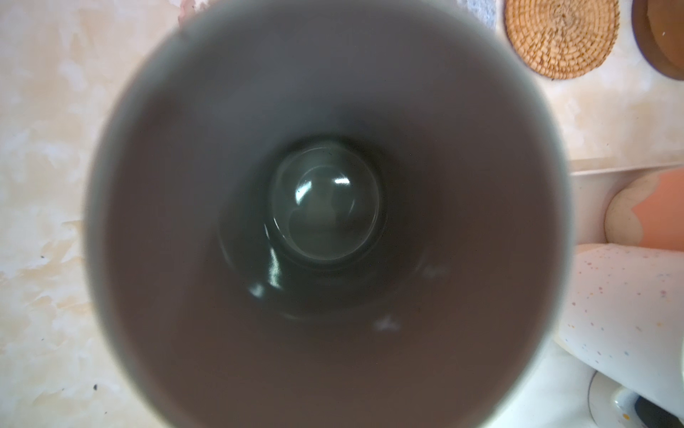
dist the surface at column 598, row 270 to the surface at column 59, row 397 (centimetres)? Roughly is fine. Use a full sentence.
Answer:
The vector from the surface at column 598, row 270 to the surface at column 59, row 397 has a length of 41 cm.
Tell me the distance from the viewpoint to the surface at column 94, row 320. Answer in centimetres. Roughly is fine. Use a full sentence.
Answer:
The distance from the camera to the surface at column 94, row 320 is 19 cm.
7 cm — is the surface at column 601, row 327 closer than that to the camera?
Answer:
nope
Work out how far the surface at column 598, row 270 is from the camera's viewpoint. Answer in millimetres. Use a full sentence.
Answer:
From the viewpoint of this photo, the surface at column 598, row 270 is 163 mm away.
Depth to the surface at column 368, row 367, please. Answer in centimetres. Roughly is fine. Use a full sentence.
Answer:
From where the picture was taken, the surface at column 368, row 367 is about 8 cm away.
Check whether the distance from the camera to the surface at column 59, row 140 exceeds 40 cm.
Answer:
nope
